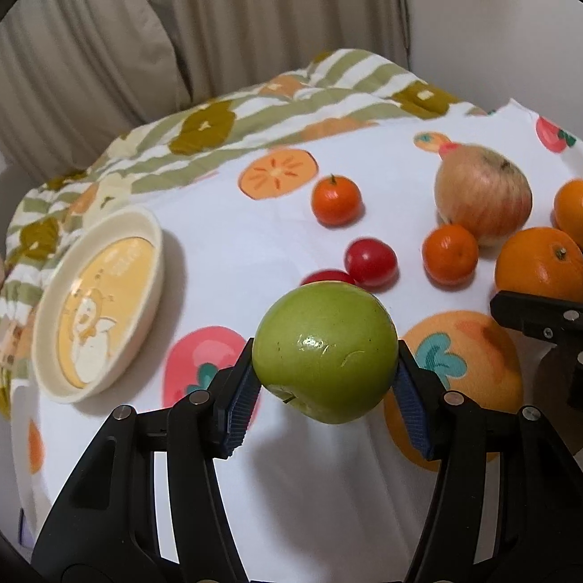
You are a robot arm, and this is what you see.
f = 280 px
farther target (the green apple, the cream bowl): The cream bowl.
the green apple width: 52 mm.
